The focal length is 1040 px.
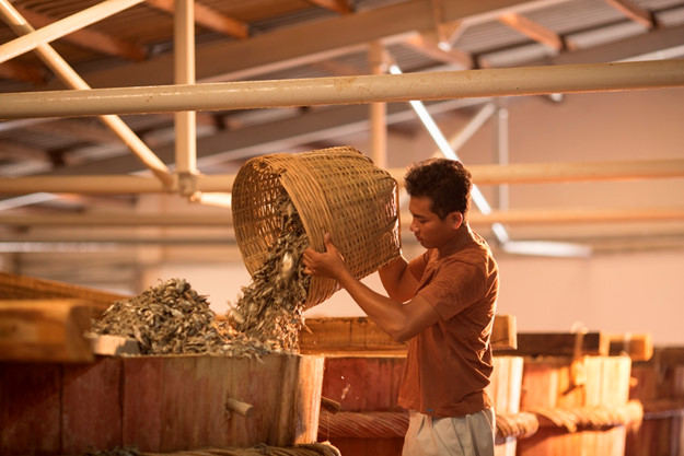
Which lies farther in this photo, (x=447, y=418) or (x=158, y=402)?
(x=447, y=418)

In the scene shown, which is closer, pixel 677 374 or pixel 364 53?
pixel 677 374

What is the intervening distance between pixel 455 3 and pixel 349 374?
5.79 metres

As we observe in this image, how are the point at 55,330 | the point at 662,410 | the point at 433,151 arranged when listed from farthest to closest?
the point at 433,151 > the point at 662,410 > the point at 55,330

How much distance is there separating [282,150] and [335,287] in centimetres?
1153

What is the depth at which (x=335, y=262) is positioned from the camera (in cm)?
335

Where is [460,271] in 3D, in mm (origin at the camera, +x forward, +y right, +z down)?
(3379, 383, 142)

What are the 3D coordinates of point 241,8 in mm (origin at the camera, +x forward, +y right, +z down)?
(9539, -920, -2010)

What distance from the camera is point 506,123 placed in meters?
14.6

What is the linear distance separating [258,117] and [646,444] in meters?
8.20

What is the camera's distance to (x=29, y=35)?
6.00 meters

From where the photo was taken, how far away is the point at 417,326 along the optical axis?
326 centimetres

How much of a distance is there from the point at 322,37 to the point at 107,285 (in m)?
9.93

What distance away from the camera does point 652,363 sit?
24.3 ft

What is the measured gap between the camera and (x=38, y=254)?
19.0 meters

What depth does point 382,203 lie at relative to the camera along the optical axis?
145 inches

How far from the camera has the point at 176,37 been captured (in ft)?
24.7

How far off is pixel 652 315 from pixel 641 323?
196mm

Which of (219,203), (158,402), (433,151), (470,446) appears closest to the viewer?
(158,402)

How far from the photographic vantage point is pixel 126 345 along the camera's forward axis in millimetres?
2881

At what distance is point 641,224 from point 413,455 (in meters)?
12.0

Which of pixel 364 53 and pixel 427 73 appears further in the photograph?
pixel 364 53

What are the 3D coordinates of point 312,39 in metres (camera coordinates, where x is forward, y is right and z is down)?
(9.91, -0.28, -1.79)
